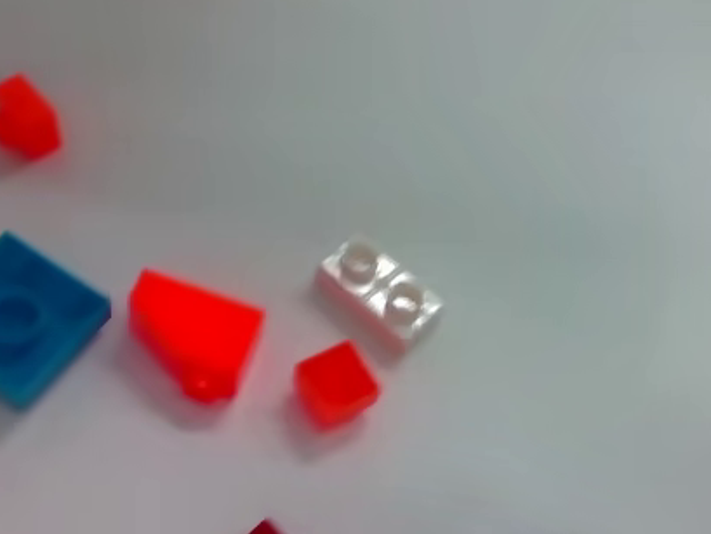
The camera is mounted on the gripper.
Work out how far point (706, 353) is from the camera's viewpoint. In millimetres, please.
approx. 285mm
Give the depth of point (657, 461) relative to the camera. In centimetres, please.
approx. 26.7cm
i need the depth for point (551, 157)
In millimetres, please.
approx. 311mm
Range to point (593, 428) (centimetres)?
approx. 26.9cm
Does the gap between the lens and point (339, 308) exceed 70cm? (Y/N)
N
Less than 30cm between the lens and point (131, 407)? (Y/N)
Y
